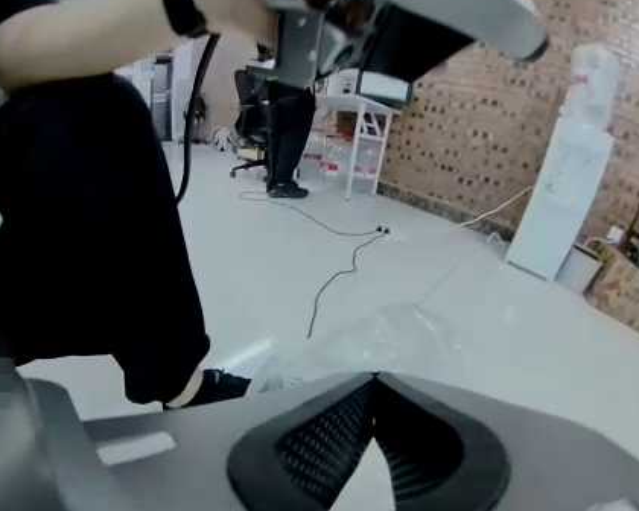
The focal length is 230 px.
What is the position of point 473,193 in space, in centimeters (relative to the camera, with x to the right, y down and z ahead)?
(111.2, -47.4, 141.3)

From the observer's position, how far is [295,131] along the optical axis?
1.523 meters

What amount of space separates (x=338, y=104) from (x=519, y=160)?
1.430 metres

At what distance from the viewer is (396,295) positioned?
30.18 inches

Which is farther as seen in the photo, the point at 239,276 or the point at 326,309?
the point at 239,276

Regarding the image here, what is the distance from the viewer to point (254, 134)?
1898 mm

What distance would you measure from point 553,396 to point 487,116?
1.675 m

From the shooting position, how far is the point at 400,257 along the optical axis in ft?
3.309

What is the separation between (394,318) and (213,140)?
4.900 m

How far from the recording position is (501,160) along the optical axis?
1.192 m

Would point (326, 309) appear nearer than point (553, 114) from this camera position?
Yes

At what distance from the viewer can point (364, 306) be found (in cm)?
71.7

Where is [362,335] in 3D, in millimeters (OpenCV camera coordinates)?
(115, 224, 613)

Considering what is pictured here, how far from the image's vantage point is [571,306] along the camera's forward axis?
0.678 meters

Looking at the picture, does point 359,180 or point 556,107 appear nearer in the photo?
point 556,107

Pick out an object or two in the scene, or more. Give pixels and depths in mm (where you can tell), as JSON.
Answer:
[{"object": "water dispenser", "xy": [559, 209]}, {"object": "bag", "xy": [378, 330], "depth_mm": 627}]

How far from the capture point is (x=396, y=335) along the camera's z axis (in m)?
0.611

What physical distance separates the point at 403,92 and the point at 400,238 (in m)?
1.126
